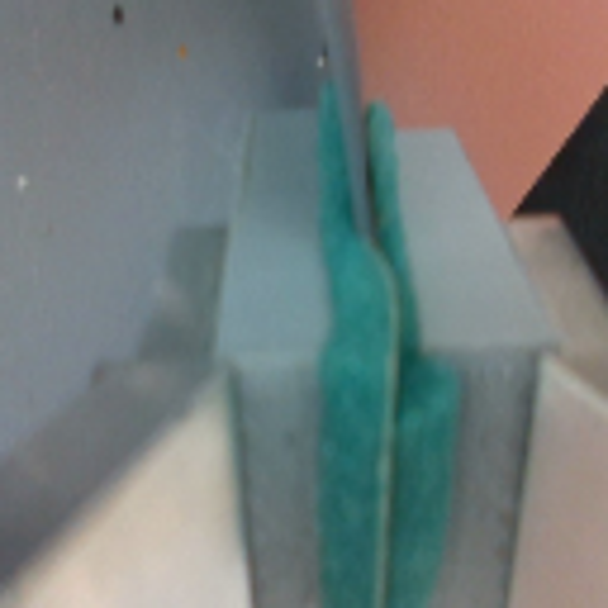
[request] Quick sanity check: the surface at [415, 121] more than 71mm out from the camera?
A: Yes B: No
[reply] A
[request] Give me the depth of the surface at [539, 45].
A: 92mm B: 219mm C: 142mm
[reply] C
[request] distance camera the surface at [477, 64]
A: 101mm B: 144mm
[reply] B
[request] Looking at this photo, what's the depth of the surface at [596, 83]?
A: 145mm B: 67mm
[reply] A
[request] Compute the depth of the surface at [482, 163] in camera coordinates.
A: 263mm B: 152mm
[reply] B
